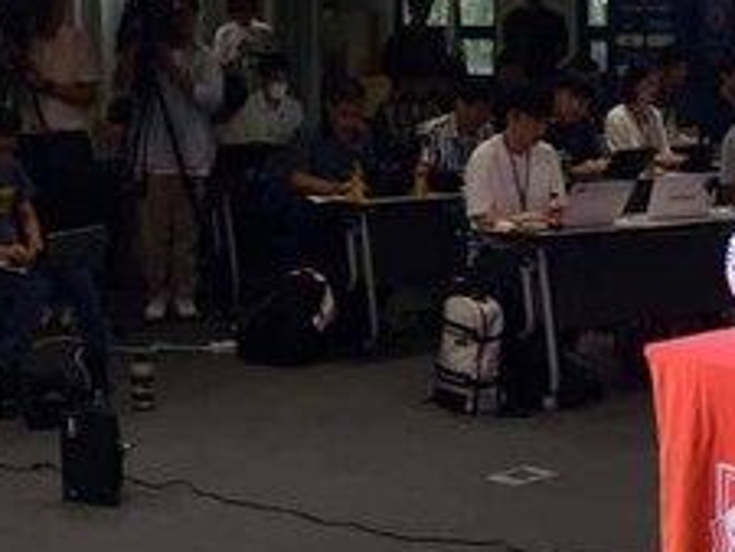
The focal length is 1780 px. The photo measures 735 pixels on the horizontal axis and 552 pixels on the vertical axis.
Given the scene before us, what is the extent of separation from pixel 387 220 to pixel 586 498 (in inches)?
104

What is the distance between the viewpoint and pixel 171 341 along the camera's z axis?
26.3 feet

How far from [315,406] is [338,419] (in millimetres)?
236

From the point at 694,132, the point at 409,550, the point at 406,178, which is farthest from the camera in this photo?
the point at 694,132

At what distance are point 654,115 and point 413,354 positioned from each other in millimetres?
2203

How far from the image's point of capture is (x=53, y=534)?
510cm

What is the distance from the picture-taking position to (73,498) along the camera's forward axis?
543 cm

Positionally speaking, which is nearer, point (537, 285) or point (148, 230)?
point (537, 285)

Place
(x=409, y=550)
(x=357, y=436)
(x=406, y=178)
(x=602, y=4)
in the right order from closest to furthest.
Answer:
(x=409, y=550) → (x=357, y=436) → (x=406, y=178) → (x=602, y=4)

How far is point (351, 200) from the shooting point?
7.74m

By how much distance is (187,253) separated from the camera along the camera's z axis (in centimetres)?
862

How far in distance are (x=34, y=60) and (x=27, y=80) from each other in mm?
98

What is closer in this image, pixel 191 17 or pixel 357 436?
pixel 357 436

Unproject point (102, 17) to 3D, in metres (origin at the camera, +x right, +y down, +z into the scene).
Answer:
(-2.41, -2.36, 16.42)

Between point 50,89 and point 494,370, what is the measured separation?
3060mm

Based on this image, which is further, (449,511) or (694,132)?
(694,132)

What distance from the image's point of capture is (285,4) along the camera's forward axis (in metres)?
17.9

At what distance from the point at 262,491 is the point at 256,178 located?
3449mm

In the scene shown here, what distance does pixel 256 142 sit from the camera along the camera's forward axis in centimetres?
891

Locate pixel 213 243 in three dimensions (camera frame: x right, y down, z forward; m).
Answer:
(-0.74, -0.16, 8.73)

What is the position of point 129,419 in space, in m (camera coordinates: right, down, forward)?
(-0.86, 0.52, 6.56)

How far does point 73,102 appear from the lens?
865 cm

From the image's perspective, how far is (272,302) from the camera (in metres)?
7.48
